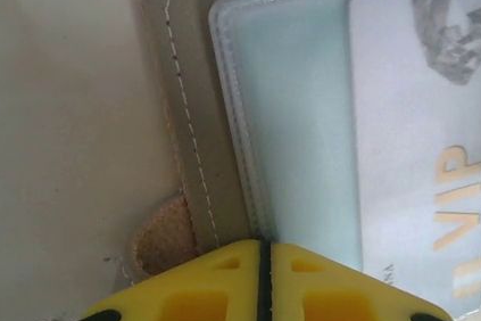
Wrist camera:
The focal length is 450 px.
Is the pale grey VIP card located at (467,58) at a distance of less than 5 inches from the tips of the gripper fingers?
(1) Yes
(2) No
1
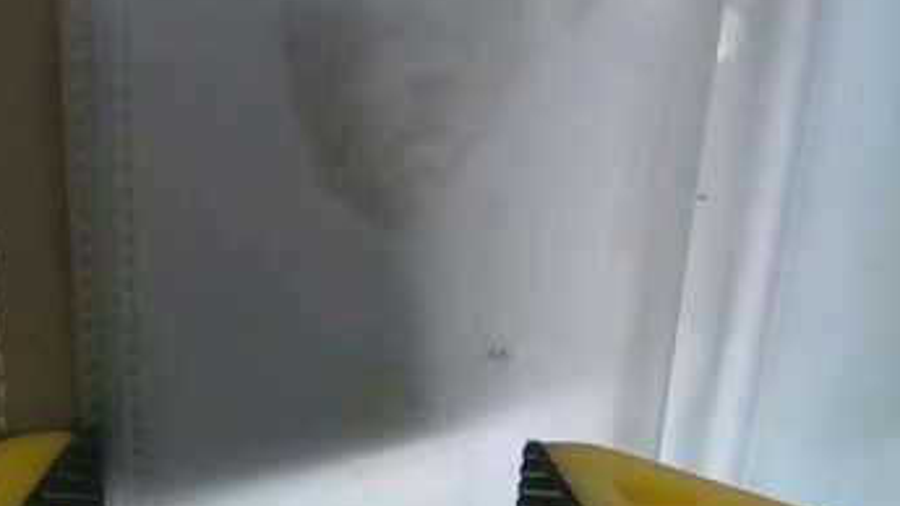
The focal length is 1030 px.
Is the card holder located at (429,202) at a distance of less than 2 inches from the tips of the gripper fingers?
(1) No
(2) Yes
2
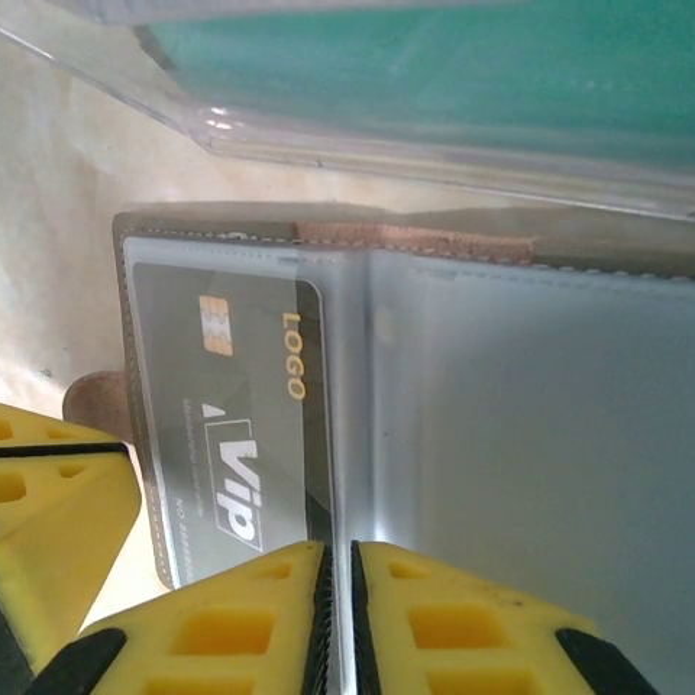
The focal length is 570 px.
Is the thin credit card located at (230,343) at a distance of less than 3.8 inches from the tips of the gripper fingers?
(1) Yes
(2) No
1
